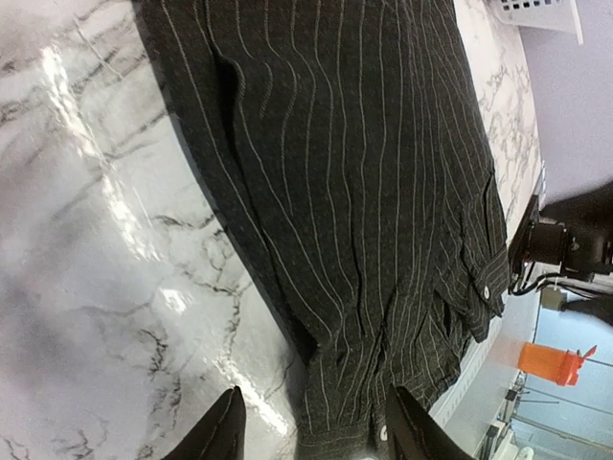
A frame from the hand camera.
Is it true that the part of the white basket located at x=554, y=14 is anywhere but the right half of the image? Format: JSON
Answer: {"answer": "no"}
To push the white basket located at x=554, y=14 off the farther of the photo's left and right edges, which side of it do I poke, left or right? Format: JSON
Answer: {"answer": "right"}
